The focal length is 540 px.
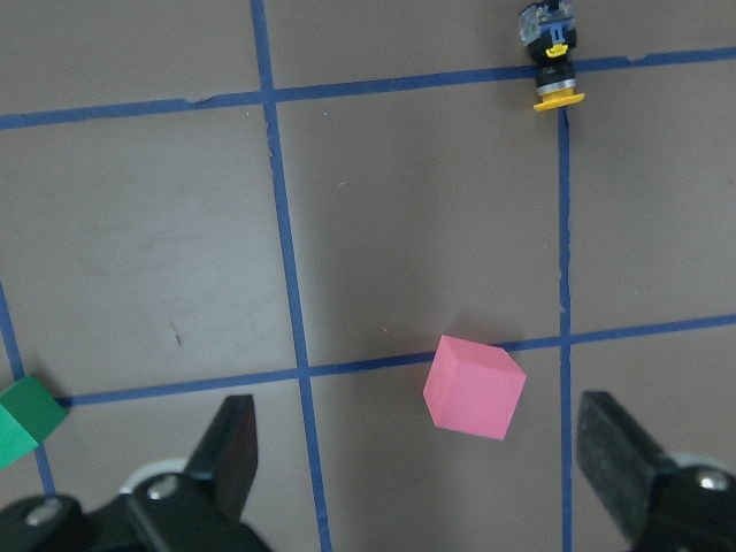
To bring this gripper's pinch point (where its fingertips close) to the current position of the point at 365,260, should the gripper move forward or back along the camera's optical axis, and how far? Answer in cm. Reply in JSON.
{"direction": "forward", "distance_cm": 29.6}

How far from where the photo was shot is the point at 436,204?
0.451 meters

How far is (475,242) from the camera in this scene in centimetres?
46.1

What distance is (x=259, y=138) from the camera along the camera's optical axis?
1.399ft

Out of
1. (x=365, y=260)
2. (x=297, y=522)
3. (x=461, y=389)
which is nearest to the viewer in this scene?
(x=461, y=389)

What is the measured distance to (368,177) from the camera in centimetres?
44.1

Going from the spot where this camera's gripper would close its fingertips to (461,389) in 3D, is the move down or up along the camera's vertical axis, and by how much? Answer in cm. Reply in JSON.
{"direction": "down", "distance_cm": 5.2}

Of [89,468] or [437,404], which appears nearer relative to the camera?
[437,404]

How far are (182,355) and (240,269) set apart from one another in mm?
91

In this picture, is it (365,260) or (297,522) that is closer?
(365,260)

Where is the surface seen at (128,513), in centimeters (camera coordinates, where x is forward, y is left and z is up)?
(9.4, 4.4, -4.2)

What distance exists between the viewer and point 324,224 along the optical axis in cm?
44.6

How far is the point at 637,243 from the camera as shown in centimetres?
47.4

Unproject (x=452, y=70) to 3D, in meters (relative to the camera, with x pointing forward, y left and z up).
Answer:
(0.429, -0.060, 0.162)

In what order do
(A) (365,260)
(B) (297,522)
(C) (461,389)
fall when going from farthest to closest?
(B) (297,522) > (A) (365,260) > (C) (461,389)

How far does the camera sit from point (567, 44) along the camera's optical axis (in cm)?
39.8

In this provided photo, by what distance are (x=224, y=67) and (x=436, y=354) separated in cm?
29.3

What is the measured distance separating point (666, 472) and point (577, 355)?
0.406 m

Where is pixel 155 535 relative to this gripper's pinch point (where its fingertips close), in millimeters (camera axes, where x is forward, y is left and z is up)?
(-73, 47, -3)

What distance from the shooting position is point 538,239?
46.5cm

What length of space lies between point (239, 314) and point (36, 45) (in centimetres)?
25.3

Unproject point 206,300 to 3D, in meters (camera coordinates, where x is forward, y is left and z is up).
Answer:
(0.450, 0.143, -0.022)

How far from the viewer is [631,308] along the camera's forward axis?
0.487 meters

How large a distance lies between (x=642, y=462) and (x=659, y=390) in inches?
18.01

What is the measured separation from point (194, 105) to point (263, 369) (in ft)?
0.736

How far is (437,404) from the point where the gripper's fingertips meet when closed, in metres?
0.290
